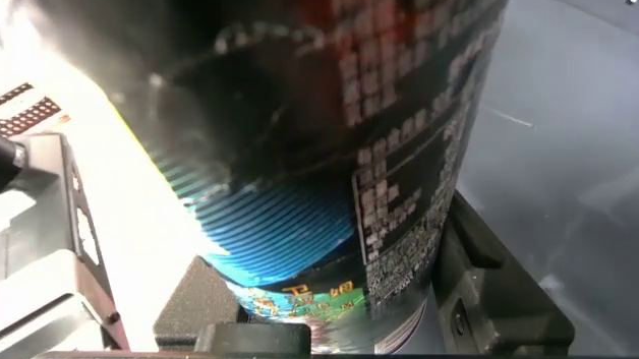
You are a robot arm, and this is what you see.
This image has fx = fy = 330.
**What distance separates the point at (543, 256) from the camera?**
16.6 cm

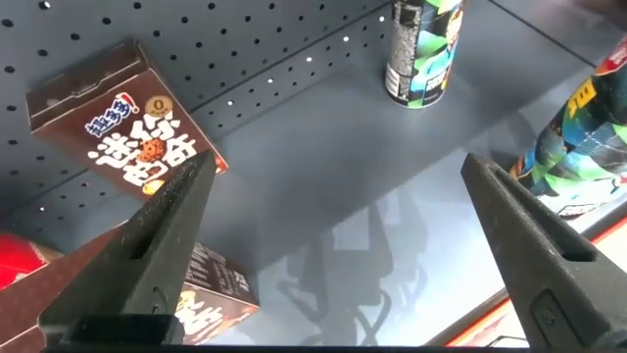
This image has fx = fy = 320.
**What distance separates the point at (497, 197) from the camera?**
10.1 cm

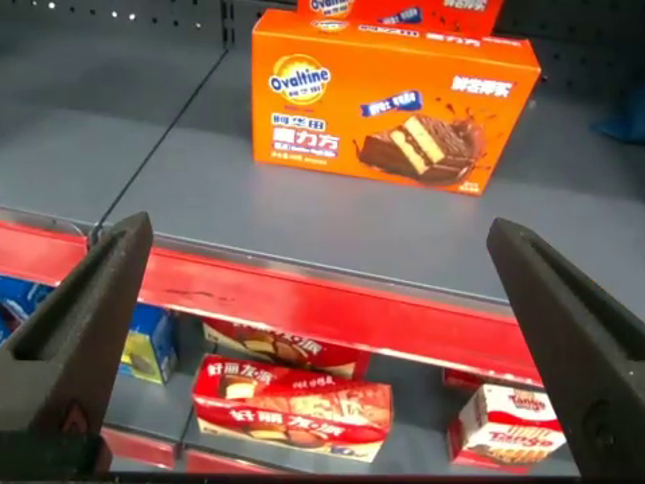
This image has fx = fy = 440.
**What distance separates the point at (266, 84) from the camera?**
28.0 cm

